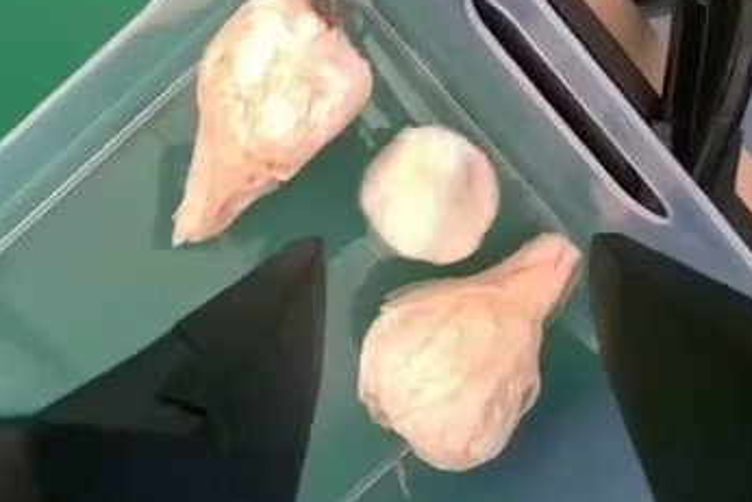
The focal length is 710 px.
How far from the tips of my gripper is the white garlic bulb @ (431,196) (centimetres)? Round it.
The distance separating the white garlic bulb @ (431,196) from the fingertips is 5 centimetres.
